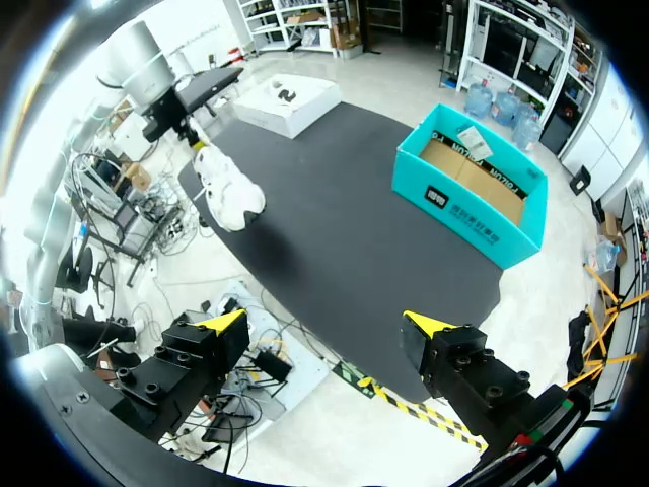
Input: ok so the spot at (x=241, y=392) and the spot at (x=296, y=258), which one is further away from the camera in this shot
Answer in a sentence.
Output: That's the spot at (x=241, y=392).
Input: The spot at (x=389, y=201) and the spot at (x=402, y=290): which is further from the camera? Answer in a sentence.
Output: The spot at (x=389, y=201) lies farther out.
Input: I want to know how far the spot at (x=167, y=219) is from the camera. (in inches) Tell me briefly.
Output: 65.3 in, roughly.
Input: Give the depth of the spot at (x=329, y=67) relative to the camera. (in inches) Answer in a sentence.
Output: That's 98.0 in.
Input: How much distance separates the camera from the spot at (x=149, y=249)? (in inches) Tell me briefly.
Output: 62.6 in, roughly.
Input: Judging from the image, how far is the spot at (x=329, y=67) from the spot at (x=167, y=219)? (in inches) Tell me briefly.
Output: About 117.9 in apart.
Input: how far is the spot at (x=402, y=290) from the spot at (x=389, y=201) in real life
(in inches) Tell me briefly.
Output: Straight line: 9.3 in.
